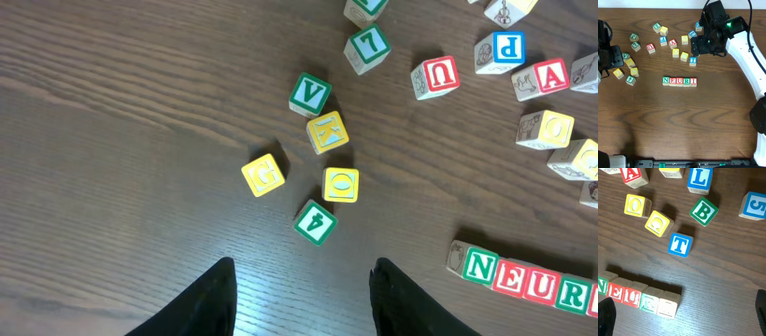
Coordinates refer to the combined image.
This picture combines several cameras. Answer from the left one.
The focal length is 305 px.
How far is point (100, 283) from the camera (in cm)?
29.3
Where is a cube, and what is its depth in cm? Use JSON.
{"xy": [550, 75], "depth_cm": 28.0}
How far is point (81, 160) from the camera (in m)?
0.296
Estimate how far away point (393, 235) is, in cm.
30.2
